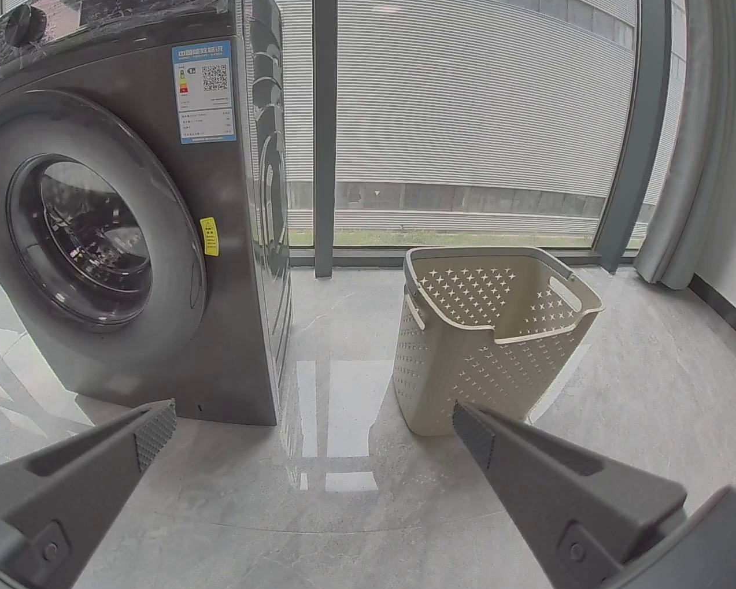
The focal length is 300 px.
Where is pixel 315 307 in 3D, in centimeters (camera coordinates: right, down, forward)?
(-17.4, 4.7, 100.8)

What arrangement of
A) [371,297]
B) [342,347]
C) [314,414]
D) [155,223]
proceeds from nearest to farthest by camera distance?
[155,223] → [314,414] → [342,347] → [371,297]

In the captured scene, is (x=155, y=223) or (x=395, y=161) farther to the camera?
(x=395, y=161)

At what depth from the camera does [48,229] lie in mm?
337

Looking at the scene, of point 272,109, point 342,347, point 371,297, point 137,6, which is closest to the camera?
point 137,6

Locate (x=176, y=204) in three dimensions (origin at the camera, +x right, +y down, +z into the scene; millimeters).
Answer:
(-237, -110, 313)

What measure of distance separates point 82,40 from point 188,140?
18.7cm

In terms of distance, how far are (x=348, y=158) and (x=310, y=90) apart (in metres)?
0.27

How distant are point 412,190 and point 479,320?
588 mm

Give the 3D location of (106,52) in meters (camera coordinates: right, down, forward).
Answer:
(-0.277, -0.264, 0.181)

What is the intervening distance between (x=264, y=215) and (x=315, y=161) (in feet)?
1.91

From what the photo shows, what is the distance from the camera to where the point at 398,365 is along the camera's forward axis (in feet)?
2.41

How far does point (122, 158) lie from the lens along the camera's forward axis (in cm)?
26.4

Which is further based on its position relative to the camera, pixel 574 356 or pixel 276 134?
pixel 574 356

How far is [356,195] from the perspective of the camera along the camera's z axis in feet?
3.62

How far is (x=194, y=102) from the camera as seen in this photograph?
0.800ft

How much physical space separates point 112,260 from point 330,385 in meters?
0.58

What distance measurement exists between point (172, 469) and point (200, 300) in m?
0.42

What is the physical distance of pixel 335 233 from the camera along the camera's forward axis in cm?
119.0

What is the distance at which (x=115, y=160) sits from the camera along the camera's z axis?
10.36 inches

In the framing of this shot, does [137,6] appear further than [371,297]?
No

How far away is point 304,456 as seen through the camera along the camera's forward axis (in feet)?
1.98

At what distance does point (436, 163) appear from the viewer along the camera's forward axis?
1081 millimetres
